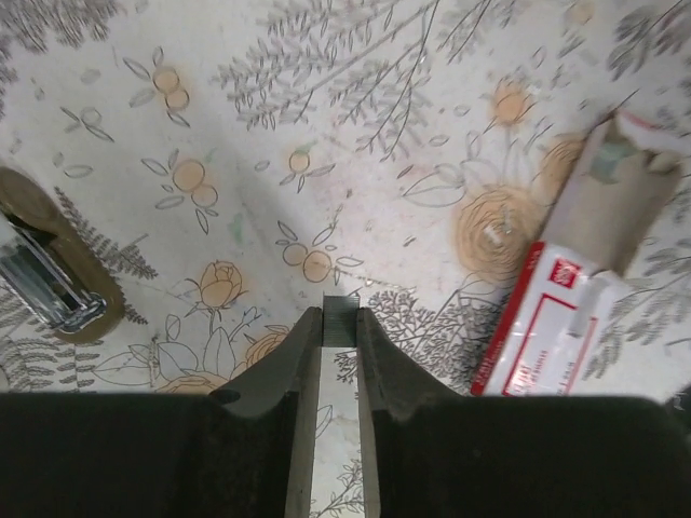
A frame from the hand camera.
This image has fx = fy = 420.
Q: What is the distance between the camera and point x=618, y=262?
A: 177 millimeters
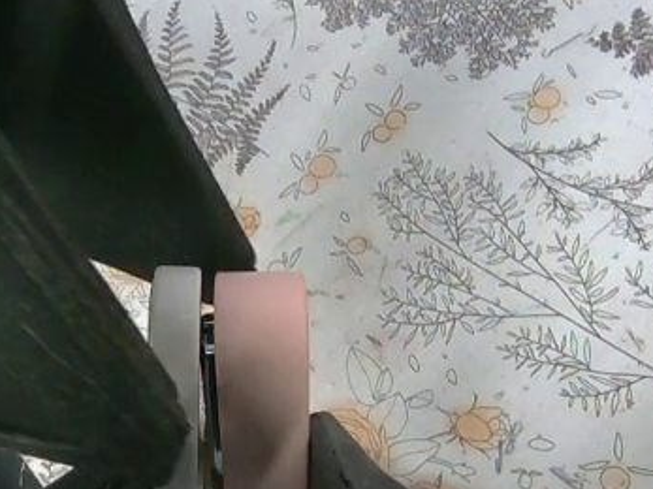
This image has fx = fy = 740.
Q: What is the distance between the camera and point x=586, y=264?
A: 282 millimeters
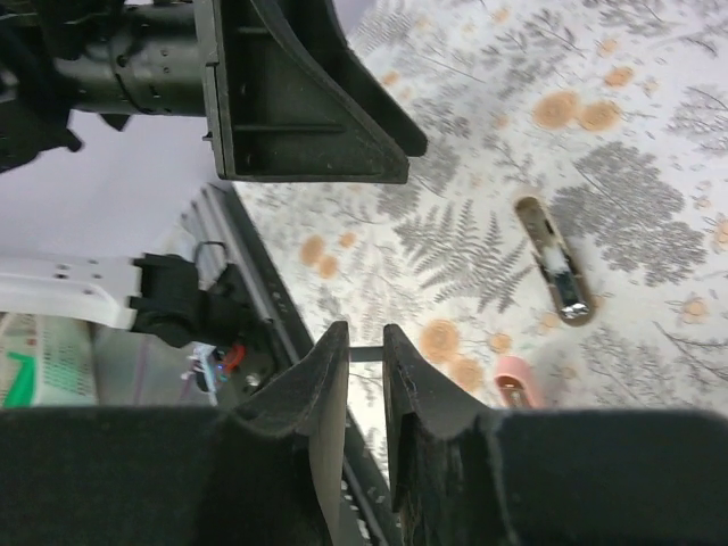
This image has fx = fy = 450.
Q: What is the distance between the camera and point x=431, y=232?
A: 447 millimeters
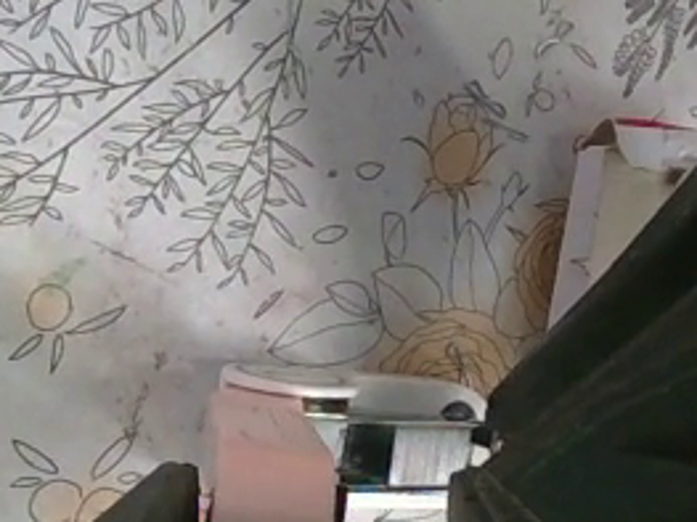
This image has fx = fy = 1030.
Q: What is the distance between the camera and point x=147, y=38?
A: 191 millimeters
